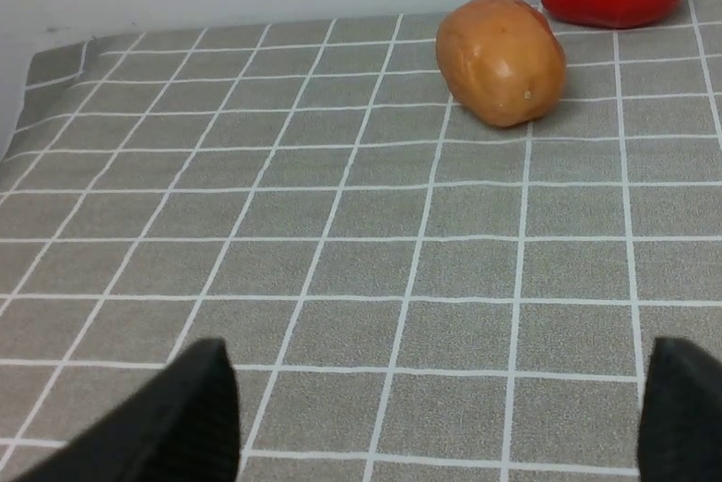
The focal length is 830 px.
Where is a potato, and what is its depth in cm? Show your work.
Position in the image: (498, 49)
Edge pixels: (472, 0), (531, 120)
Size in pixels = sqrt((531 - 472)**2 + (120 - 0)**2) = 134 px
Actual size ~ 6.9 cm
Depth = focal length * actual size / size in pixels = 830 * 6.9 / 134 = 42.7 cm
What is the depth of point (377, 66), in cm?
47.5
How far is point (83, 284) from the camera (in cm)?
35.6
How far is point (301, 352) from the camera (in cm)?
31.2
